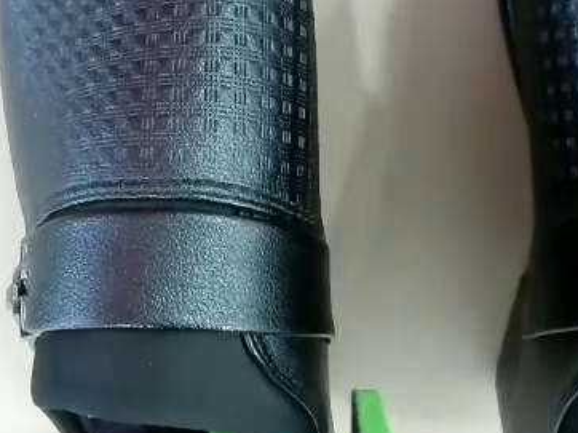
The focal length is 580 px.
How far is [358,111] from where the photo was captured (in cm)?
17.5

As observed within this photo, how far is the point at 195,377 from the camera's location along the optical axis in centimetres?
9.9

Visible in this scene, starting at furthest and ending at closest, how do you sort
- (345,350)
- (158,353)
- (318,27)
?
(345,350) > (318,27) > (158,353)

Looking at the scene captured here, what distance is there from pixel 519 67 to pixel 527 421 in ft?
0.31

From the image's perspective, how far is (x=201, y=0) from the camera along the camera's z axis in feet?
0.38

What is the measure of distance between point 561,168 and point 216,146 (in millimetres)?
78

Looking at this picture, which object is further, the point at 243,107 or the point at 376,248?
the point at 376,248

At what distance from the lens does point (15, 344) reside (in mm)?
230

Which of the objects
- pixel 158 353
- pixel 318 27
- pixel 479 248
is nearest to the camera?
pixel 158 353

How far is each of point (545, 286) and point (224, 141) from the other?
0.08 m

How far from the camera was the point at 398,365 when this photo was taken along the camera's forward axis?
0.22 m

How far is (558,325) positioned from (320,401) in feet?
0.19

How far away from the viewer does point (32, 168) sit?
12.0cm

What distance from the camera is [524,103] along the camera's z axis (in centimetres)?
14.3

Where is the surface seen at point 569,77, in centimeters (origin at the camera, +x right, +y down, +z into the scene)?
(6.3, -3.2, 11.9)

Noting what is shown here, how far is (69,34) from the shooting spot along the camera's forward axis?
0.388ft

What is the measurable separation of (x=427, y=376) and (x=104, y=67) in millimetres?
171

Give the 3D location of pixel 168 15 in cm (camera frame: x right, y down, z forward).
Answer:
(-2.5, -4.2, 11.4)

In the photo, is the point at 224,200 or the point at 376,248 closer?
the point at 224,200

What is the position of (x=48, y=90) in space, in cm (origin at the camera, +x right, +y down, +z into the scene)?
(-5.3, -2.9, 12.0)

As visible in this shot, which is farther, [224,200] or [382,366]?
[382,366]

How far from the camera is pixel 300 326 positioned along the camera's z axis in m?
0.11

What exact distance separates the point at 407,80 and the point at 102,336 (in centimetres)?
11.6
